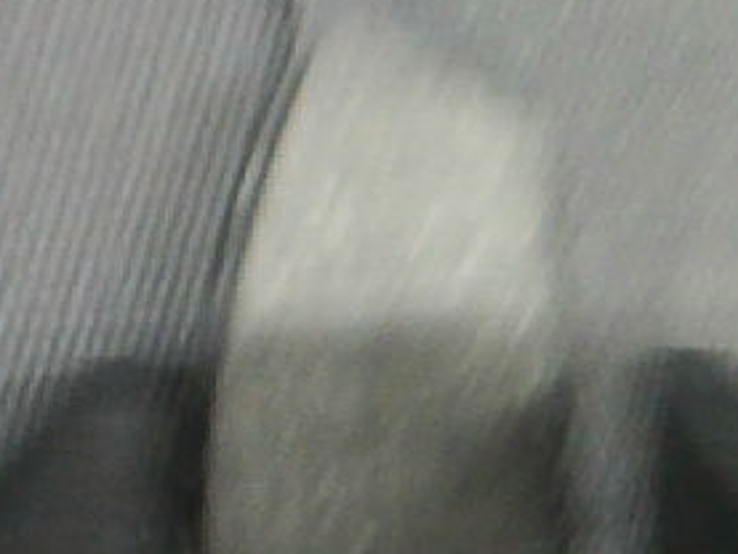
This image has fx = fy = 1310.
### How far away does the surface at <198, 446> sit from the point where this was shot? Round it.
11 cm

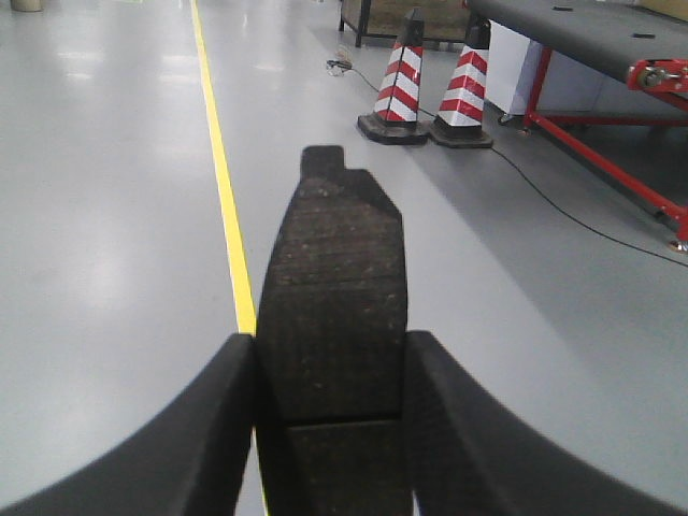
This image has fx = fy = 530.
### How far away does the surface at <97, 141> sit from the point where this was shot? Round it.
253 cm

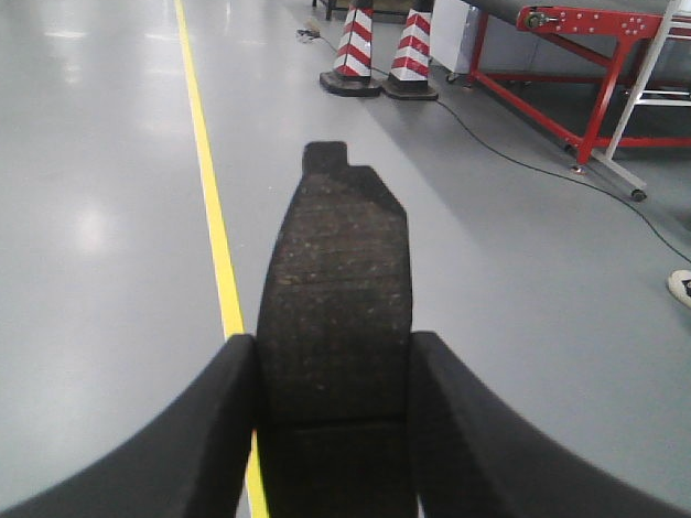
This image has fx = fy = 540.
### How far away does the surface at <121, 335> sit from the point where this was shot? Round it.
150 cm

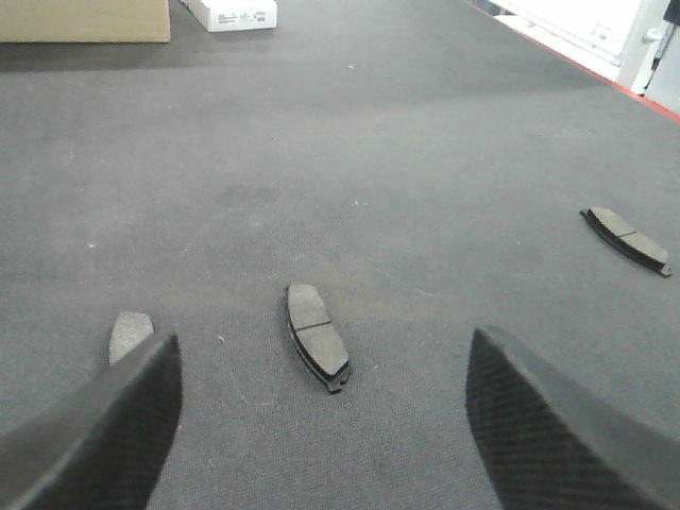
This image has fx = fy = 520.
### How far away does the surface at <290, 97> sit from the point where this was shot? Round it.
80 cm

